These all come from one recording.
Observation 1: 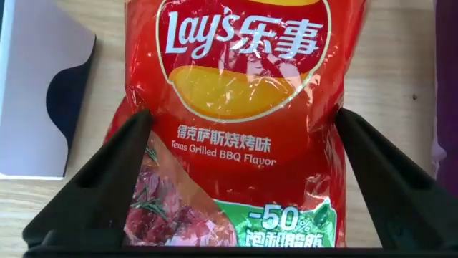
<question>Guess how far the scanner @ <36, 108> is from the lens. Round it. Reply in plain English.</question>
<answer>The camera sees the scanner @ <36, 108> at a depth of 15 cm.</answer>
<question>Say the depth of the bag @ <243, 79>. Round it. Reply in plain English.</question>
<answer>From the lens, the bag @ <243, 79> is about 11 cm away.</answer>
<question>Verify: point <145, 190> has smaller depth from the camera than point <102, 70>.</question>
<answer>Yes</answer>
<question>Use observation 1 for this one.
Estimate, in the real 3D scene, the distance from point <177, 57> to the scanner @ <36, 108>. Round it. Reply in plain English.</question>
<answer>The 3D distance between point <177, 57> and the scanner @ <36, 108> comes to 10 cm.</answer>
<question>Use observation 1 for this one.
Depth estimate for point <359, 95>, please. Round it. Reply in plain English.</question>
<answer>Looking through the camera, point <359, 95> is about 18 cm away.</answer>
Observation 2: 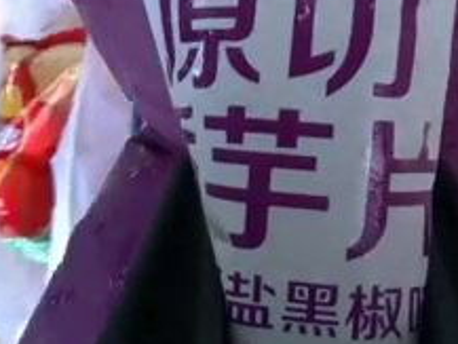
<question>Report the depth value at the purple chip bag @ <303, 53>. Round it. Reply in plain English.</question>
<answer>Measured from the camera, the purple chip bag @ <303, 53> is 8 cm away.</answer>
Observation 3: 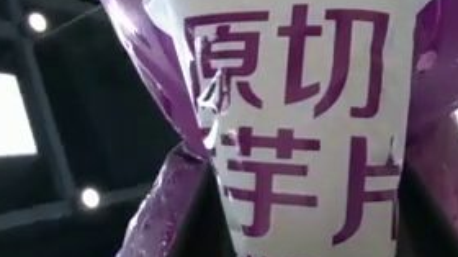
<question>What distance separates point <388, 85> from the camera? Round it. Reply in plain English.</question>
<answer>The scene depth at point <388, 85> is 8 cm.</answer>
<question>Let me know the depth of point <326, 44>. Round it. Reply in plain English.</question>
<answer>The depth of point <326, 44> is 8 cm.</answer>
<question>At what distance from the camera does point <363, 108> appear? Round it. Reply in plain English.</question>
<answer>In this image, the depth of point <363, 108> is roughly 8 cm.</answer>
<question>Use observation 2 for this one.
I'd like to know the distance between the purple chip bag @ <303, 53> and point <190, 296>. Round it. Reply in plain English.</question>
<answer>The distance of the purple chip bag @ <303, 53> from point <190, 296> is about 3 cm.</answer>
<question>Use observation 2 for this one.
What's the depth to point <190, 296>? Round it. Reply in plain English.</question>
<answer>Seen from the camera, point <190, 296> lies at a depth of 9 cm.</answer>
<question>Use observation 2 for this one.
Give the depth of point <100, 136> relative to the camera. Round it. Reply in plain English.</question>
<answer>Looking through the camera, point <100, 136> is about 42 cm away.</answer>
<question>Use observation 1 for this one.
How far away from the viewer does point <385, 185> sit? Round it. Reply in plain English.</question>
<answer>Point <385, 185> lies at roughly 9 cm from the camera.</answer>
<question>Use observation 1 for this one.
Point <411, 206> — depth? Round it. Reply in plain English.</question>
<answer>Looking through the camera, point <411, 206> is about 7 cm away.</answer>
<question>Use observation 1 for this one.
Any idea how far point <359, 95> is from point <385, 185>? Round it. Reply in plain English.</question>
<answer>The distance from point <359, 95> to point <385, 185> is 12 cm.</answer>
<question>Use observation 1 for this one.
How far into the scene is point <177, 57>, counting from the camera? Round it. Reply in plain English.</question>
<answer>The distance between the lens and point <177, 57> is 12 cm.</answer>
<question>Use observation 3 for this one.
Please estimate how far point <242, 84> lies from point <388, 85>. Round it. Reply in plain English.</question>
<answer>In the real scene, point <242, 84> and point <388, 85> are separated by 2 cm, point to point.</answer>
